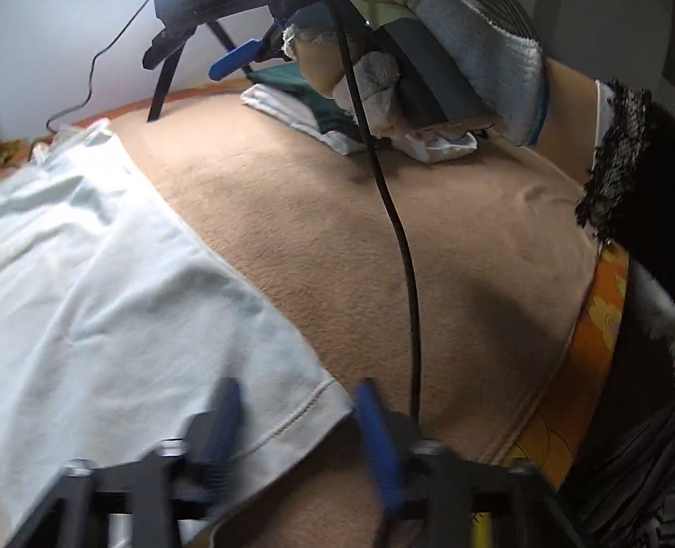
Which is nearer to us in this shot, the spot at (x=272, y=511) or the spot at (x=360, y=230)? spot at (x=272, y=511)
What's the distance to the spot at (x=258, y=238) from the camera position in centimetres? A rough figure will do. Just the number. 17
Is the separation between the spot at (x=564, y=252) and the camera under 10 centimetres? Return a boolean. false
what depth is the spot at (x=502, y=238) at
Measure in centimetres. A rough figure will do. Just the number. 21
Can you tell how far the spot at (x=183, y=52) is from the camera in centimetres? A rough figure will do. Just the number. 35
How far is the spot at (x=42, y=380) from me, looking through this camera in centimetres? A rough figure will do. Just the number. 9
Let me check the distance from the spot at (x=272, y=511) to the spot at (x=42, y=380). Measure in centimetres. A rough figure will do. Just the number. 12
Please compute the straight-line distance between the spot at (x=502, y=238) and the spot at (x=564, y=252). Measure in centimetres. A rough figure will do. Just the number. 7
